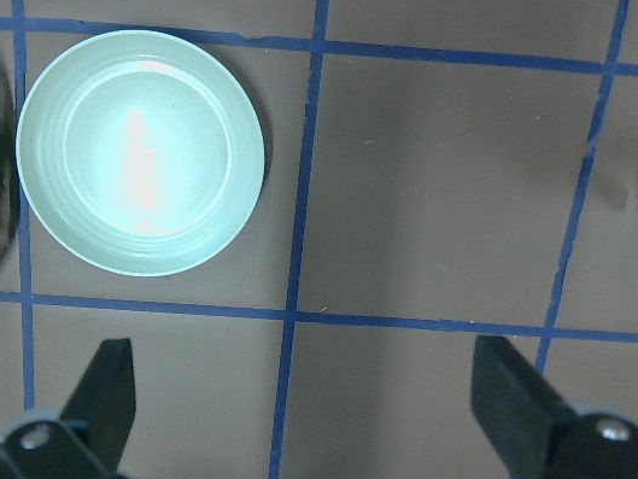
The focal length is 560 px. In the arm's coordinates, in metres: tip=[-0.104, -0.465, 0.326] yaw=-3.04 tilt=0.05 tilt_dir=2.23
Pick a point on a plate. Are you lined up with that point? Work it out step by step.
Plate: pixel (140, 140)
Spot straight below the gripper: (274, 163)
Error right in the picture ≈ -0.109 m
Error up in the picture ≈ 0.022 m
Picture right, in the arm's axes = (cos(yaw), sin(yaw)) = (cos(-3.04), sin(-3.04)) = (-0.995, -0.101)
Picture up, in the arm's axes = (-sin(yaw), cos(yaw)) = (0.101, -0.995)
Move = error right × picture right + error up × picture up = -0.109 × (-0.995, -0.101) + 0.022 × (0.101, -0.995) = (0.111, -0.011) m
Target = tip + move = (-0.104, -0.465) + (0.111, -0.011) = (0.007, -0.476) m
Distance to move = √(0.111² + (-0.011)²) = 0.112 m
Lined up (within 0.02 m)? 0.112 ≥ 0.02, so no
